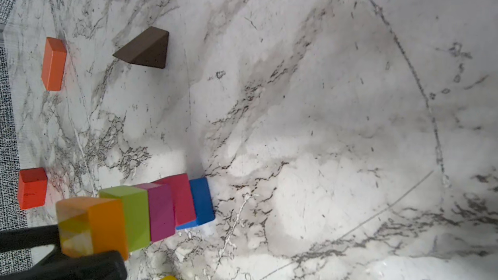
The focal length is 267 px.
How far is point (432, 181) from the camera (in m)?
0.109
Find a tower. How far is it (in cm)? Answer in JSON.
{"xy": [164, 207], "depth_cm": 16.1}
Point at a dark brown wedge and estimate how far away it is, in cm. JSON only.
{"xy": [145, 49], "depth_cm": 20.1}
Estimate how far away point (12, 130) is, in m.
0.615
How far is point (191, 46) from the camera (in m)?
0.194
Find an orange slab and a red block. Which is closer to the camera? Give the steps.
Orange slab: pixel (53, 62), depth ≈ 34.6 cm
Red block: pixel (32, 186), depth ≈ 43.3 cm
Comparison: 34.6 < 43.3
Answer: orange slab
